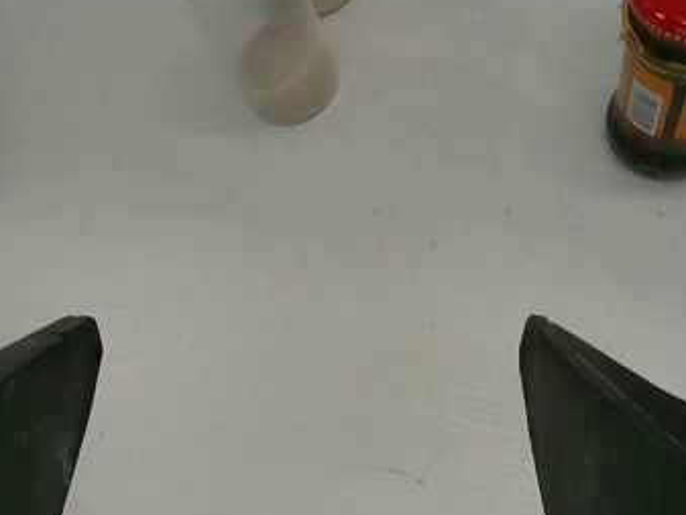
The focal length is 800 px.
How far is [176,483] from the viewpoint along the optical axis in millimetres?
440

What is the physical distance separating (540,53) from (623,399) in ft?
1.390

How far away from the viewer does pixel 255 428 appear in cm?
44.1

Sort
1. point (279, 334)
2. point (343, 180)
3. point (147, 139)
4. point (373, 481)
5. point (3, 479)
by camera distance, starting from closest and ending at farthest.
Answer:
point (3, 479) → point (373, 481) → point (279, 334) → point (343, 180) → point (147, 139)

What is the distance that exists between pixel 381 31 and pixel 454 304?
196 millimetres

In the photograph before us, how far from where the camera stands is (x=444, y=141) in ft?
1.587

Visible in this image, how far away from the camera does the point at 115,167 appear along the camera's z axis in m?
0.529

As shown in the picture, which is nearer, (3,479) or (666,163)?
(3,479)

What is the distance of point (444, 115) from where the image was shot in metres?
0.490

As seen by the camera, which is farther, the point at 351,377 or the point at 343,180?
the point at 343,180

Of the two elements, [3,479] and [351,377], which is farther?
[351,377]

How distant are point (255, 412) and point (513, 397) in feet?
0.464

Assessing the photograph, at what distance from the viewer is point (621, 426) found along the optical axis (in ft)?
0.323

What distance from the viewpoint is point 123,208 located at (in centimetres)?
51.6

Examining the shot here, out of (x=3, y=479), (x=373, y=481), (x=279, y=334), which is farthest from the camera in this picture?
(x=279, y=334)

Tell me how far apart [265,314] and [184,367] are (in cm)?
5.6

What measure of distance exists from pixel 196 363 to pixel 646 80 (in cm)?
28.5

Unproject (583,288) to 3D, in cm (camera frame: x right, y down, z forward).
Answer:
(13.0, 1.7, 43.2)

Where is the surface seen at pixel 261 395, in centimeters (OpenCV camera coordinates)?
(-4.6, 7.8, 44.8)

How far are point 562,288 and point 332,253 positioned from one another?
0.435 feet

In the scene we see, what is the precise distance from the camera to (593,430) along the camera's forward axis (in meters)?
0.109

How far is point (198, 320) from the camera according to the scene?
47.4 centimetres

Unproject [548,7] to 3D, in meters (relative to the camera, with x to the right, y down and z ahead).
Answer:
(0.131, -0.159, 0.504)
